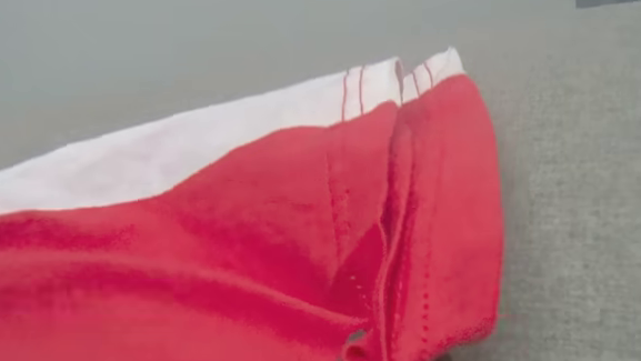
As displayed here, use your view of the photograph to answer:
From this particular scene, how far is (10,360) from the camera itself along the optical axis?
5.59 inches

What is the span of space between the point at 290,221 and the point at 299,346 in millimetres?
30

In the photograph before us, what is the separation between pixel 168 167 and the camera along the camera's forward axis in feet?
0.59

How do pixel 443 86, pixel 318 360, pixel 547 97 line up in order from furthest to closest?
pixel 547 97, pixel 443 86, pixel 318 360

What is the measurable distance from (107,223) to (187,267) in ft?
0.13

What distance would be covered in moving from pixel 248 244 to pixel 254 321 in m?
0.02

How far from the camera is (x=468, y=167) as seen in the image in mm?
126

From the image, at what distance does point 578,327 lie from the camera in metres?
0.10

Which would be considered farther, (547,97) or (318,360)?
(547,97)

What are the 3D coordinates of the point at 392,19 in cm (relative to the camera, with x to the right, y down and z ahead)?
(7.3, -15.9, 58.9)

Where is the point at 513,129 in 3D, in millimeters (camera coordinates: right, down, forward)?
(61, -16, 175)

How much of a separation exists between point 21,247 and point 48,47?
2.173 ft

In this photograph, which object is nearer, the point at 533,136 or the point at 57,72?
the point at 533,136

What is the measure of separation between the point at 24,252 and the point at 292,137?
8.7 cm

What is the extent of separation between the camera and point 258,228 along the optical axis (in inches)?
5.39

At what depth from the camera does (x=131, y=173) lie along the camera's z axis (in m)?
0.19

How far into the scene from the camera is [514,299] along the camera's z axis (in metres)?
0.12

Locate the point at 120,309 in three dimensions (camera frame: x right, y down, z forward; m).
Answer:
(-0.052, 0.033, 0.144)

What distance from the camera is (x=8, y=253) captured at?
0.557 feet

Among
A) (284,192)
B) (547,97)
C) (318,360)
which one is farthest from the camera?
(547,97)

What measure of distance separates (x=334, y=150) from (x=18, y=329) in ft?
0.32

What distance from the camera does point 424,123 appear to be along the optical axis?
14.4 cm
